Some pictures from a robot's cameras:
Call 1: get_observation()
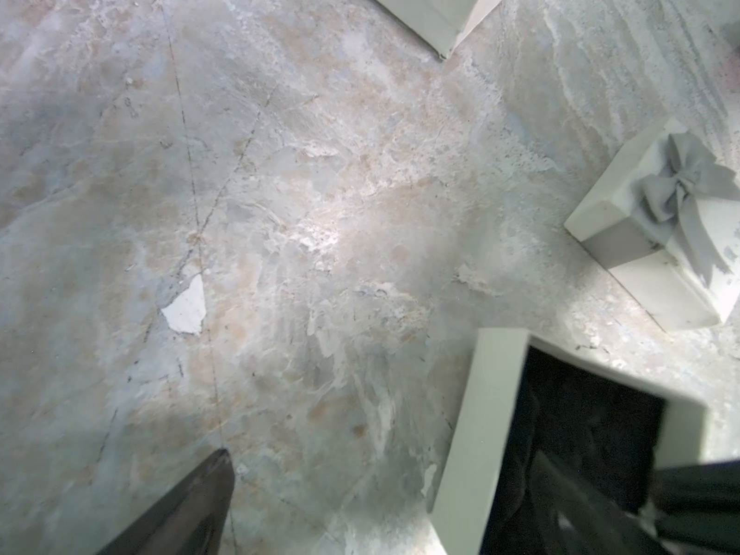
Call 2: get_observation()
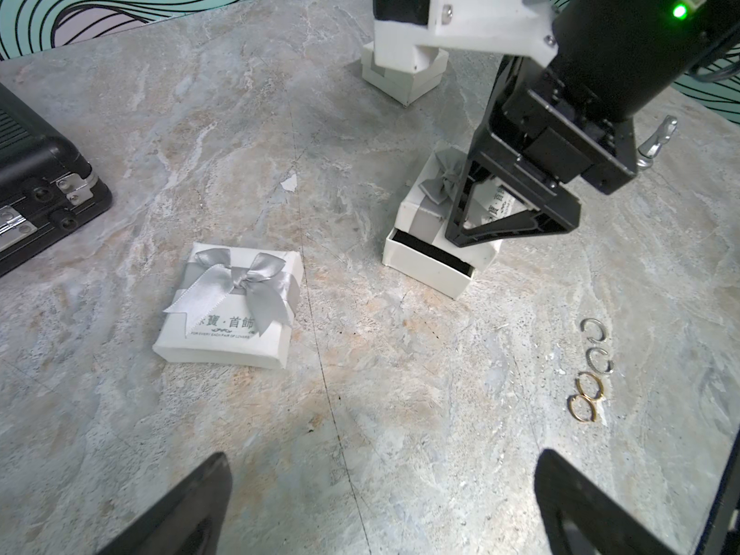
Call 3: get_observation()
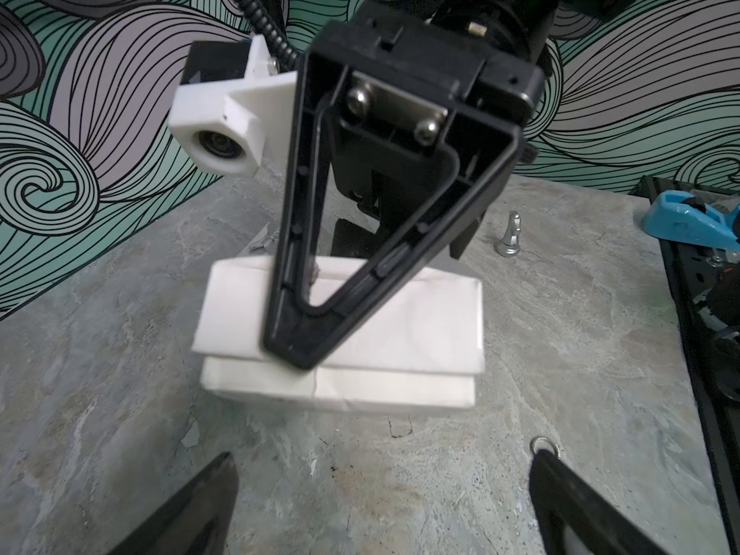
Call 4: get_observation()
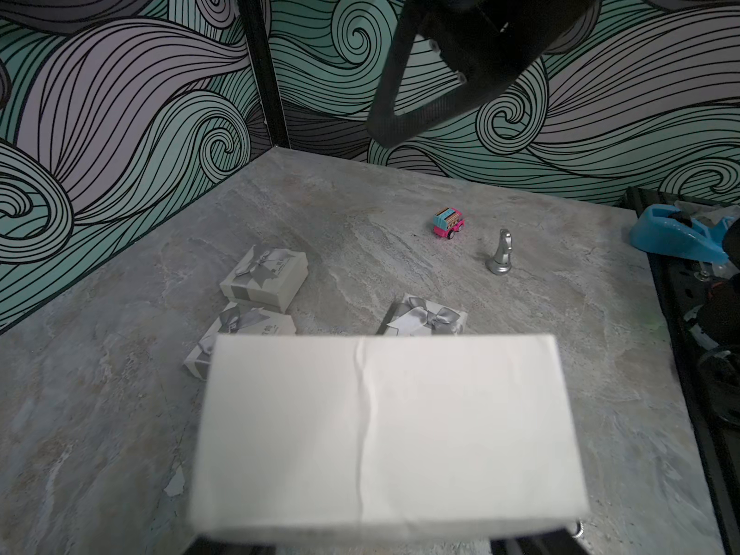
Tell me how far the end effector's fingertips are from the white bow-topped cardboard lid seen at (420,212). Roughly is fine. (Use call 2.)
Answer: approx 167 millimetres
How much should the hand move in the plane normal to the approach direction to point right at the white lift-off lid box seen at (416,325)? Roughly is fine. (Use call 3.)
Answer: Slide 9 millimetres right and 40 millimetres up.
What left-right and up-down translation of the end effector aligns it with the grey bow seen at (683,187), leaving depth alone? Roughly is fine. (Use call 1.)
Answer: 140 millimetres right and 60 millimetres up, roughly.
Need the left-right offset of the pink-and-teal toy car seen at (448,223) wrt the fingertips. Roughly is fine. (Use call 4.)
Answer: 95 millimetres right.
